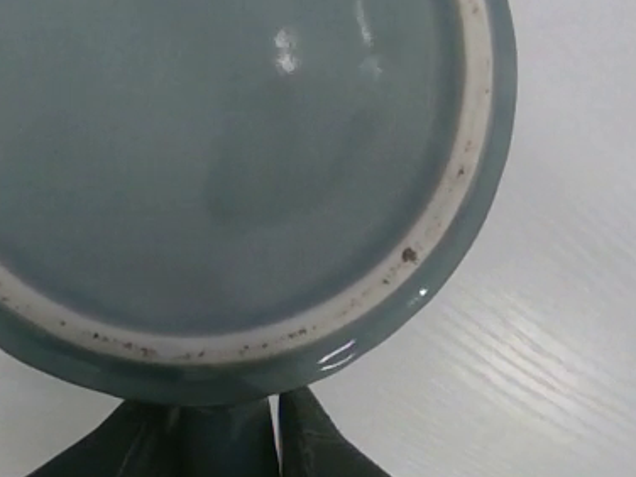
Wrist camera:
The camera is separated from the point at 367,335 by 11.3 cm.
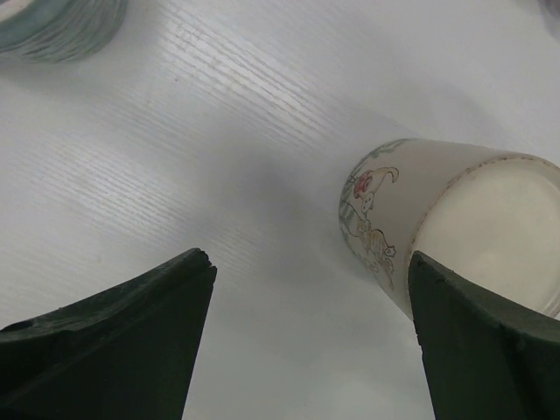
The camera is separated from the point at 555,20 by 25.3 cm.
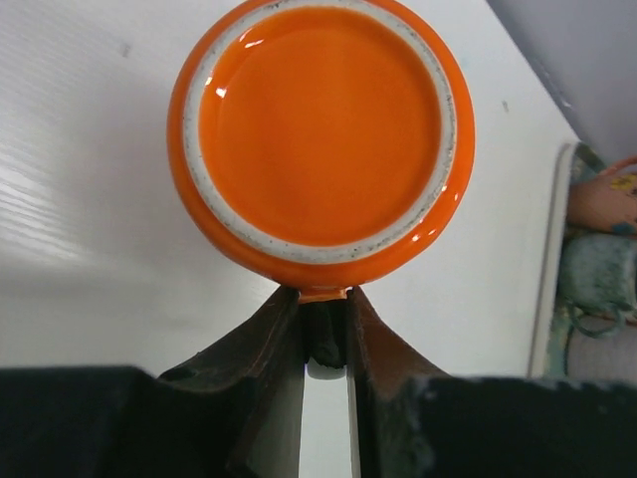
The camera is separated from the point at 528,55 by 47.3 cm.
